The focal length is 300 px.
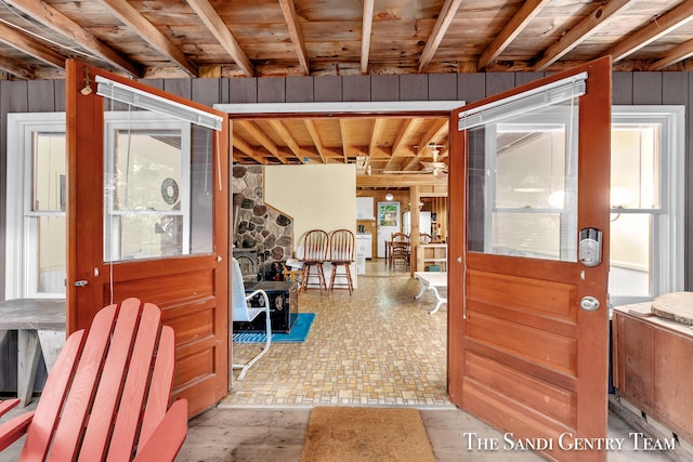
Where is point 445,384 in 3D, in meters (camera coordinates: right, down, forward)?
(0.74, 1.15, 2.23)

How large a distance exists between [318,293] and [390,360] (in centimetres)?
268

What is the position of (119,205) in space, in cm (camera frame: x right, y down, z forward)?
(-128, -15, 168)

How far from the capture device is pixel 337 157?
200 inches

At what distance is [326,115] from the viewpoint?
2.13 meters

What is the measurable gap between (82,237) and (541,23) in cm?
268

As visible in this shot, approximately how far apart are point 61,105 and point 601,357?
3654 millimetres

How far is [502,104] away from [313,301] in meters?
3.76

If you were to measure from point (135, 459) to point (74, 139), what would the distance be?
1.42 meters

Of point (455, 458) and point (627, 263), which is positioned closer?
point (455, 458)

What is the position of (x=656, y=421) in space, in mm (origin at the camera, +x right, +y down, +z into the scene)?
(1687, 1036, 1617)

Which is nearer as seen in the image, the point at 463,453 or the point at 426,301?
the point at 463,453

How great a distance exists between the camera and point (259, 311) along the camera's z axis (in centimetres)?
252

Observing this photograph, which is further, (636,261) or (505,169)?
(636,261)

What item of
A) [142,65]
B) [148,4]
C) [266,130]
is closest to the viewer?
[148,4]

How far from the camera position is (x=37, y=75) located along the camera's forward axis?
2.15 meters

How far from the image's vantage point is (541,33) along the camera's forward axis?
1762 millimetres

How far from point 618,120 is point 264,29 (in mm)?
2429

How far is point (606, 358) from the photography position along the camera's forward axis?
1.35 meters

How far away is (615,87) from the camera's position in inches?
80.8

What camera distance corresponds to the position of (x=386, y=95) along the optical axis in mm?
2098

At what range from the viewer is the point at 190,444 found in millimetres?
1660

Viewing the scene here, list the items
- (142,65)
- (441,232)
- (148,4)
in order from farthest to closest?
(441,232)
(142,65)
(148,4)
